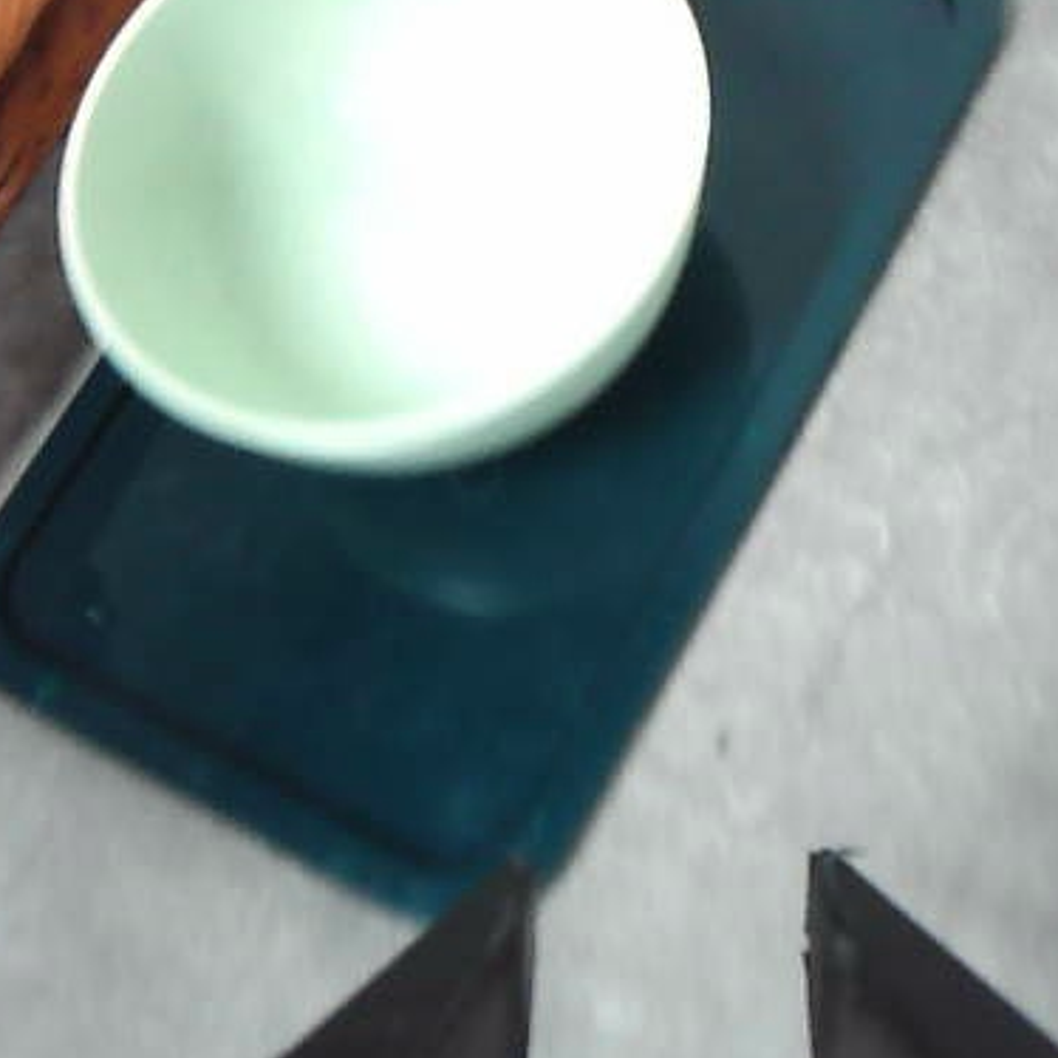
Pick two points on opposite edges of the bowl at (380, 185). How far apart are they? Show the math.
True span ≈ 13.0 cm
Opposite edges: (60, 195), (700, 195)
Span in pixels = 700 − 60 = 640 px
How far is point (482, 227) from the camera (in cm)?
30.4
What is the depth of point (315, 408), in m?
0.273
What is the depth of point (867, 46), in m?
0.312
